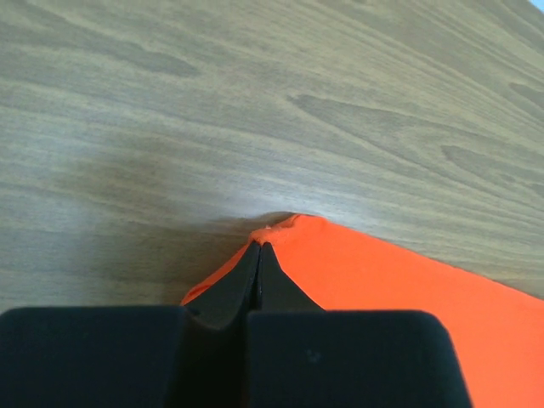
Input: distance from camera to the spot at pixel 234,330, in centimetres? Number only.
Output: 4.2
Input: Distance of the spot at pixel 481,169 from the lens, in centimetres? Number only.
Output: 25.3
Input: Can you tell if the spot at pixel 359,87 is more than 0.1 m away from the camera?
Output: Yes.
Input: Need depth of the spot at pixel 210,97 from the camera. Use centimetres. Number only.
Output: 16.4
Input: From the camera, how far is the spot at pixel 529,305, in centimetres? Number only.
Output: 28.9
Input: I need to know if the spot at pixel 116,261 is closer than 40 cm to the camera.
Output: Yes.
